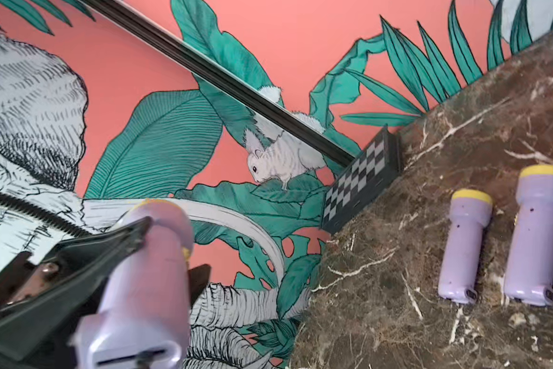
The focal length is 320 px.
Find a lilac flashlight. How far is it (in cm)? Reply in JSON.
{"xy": [544, 197], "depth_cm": 29.9}
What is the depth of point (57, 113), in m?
0.655
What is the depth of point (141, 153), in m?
0.706
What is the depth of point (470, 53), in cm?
54.4
